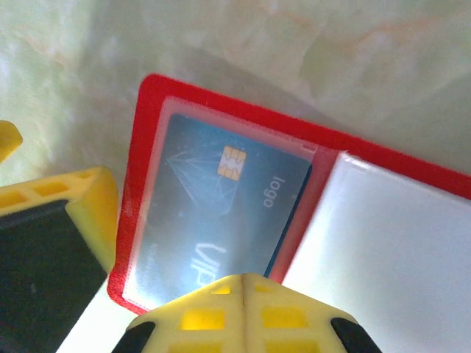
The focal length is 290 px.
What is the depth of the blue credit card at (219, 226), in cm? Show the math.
Actual size ≈ 5.3 cm
Opposite edges: (150, 203), (278, 247)
Size in the image = √((278 − 150)² + (247 − 203)²) = 135 px
Depth = focal length × actual size / size in the image = 290 × 5.3 / 135 = 11.4 cm
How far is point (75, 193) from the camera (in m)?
0.09
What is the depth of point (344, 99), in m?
0.10
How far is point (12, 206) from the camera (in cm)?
8.2
